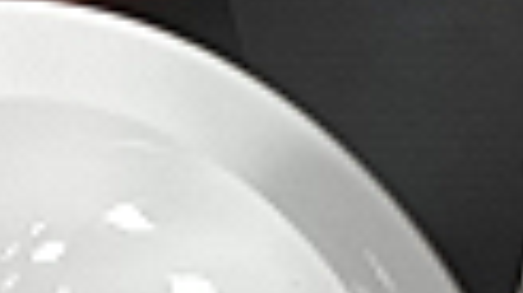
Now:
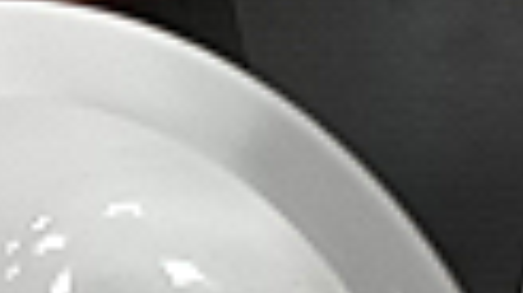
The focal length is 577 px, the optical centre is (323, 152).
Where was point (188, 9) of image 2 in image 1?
[183, 7]
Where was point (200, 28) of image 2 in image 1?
[198, 28]
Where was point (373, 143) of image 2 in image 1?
[370, 142]
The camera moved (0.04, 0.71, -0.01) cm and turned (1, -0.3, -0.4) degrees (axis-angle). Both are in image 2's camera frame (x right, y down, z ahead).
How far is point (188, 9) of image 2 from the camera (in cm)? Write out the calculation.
Same point in image 1: (183, 7)
Lens distortion: small
Without the rotation = (183, 7) rotated by (-1, 0.3, 0.4) degrees = (188, 17)
Parallax in y = 17 − 9 = 8 px, too small to triangulate
Depth by eye ≈ 52.6 cm
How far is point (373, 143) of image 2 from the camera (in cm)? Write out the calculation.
Same point in image 1: (370, 142)
Lens distortion: small
Without the rotation = (370, 142) rotated by (-1, 0.3, 0.4) degrees = (373, 152)
Parallax in y = 152 − 143 = 9 px, too small to triangulate
Depth by eye ≈ 41.6 cm
